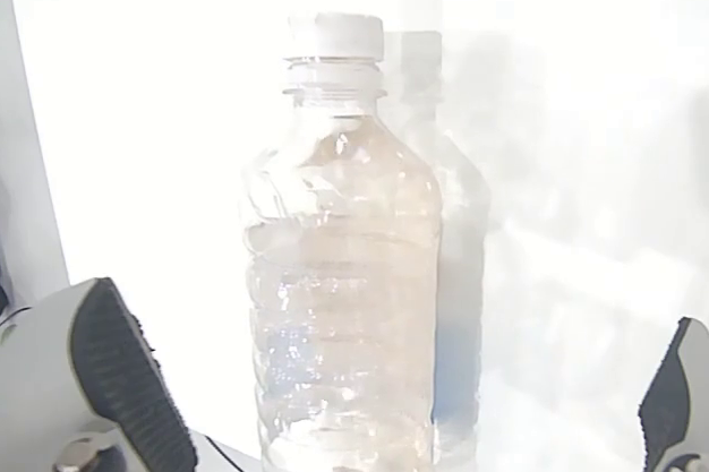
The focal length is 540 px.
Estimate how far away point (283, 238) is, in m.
0.164
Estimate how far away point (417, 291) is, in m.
0.173
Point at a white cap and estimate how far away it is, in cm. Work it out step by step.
Pixel: (346, 37)
Edge pixels: (293, 35), (382, 38)
Size in the image = sqrt((382 - 293)**2 + (38 - 35)**2) = 89 px
Physical size ~ 2.5 cm
Depth = focal length * physical size / size in the image = 540 * 2.5 / 89 = 15.2 cm
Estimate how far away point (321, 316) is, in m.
0.168
